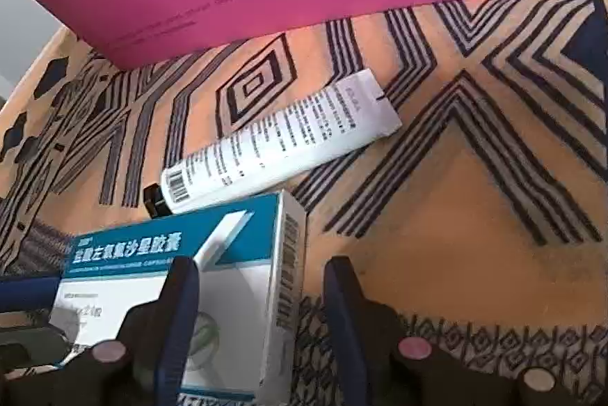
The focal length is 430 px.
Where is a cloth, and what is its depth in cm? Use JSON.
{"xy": [598, 193], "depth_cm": 8.9}
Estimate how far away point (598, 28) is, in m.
0.111
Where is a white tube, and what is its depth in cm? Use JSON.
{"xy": [351, 112], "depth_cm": 14.9}
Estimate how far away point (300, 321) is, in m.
0.124
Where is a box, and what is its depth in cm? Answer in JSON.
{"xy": [247, 247], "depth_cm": 12.9}
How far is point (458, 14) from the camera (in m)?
0.157
